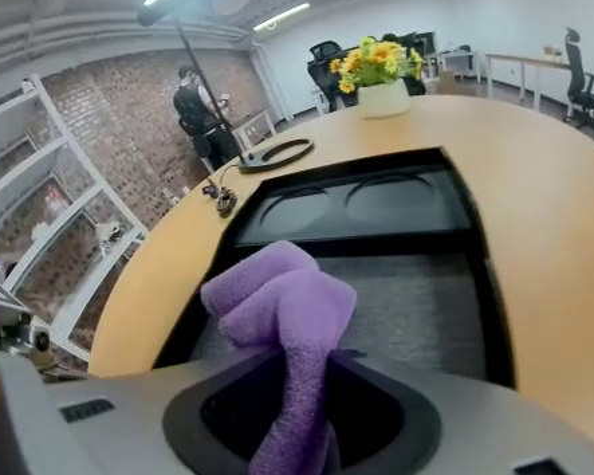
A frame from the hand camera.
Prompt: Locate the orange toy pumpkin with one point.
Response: I can't answer that: there isn't an orange toy pumpkin in the photo.

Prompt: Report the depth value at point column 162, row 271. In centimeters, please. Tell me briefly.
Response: It's roughly 28.6 cm from the lens.

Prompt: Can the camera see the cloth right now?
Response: yep

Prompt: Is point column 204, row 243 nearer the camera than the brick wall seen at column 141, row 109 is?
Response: yep

